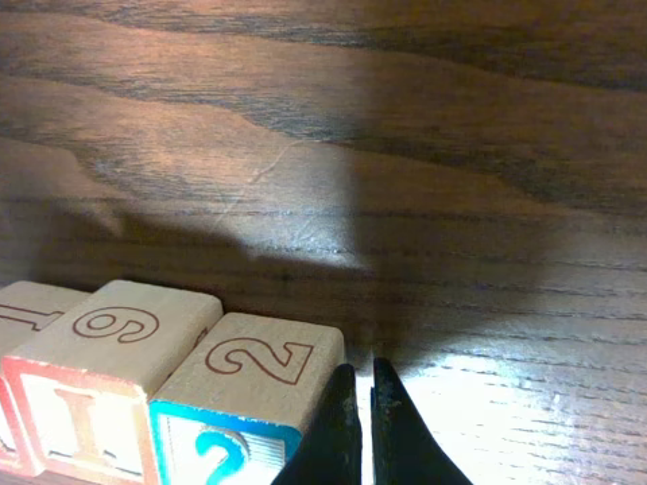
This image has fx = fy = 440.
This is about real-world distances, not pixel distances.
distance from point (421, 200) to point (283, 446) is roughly 5 cm
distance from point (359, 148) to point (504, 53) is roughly 3 cm
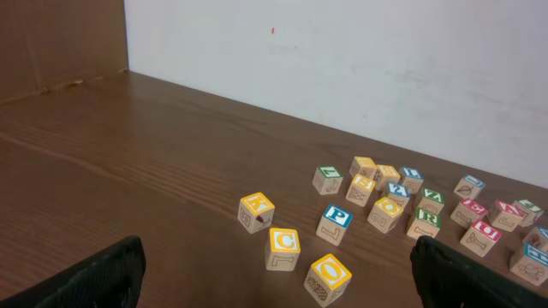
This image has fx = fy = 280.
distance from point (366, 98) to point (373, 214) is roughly 29 cm
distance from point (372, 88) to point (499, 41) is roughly 22 cm
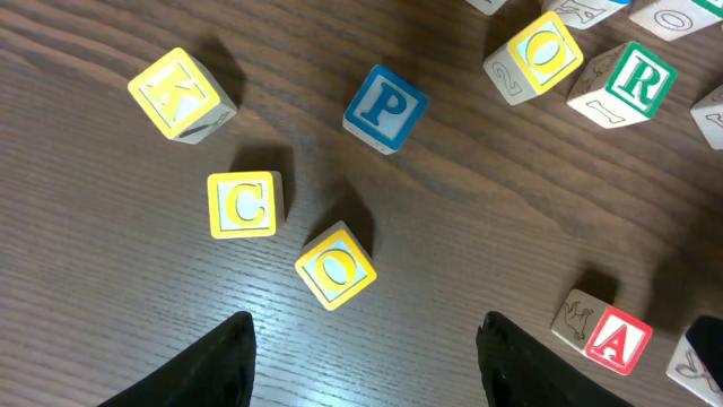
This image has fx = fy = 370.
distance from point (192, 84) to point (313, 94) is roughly 6 cm
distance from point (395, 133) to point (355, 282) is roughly 7 cm
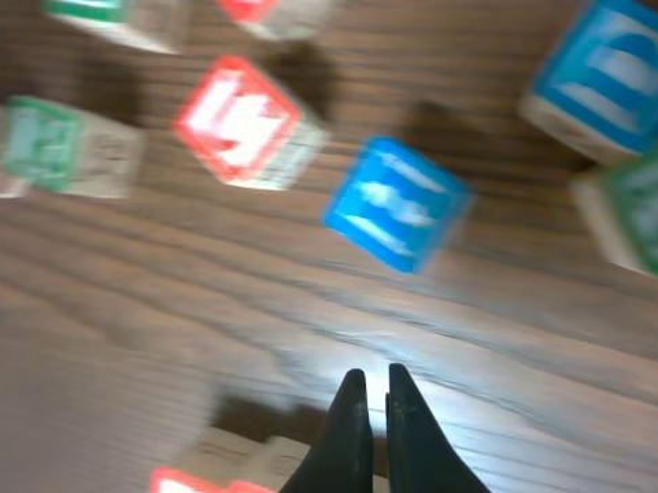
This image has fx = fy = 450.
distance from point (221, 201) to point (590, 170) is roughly 13 cm
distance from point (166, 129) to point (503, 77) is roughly 13 cm
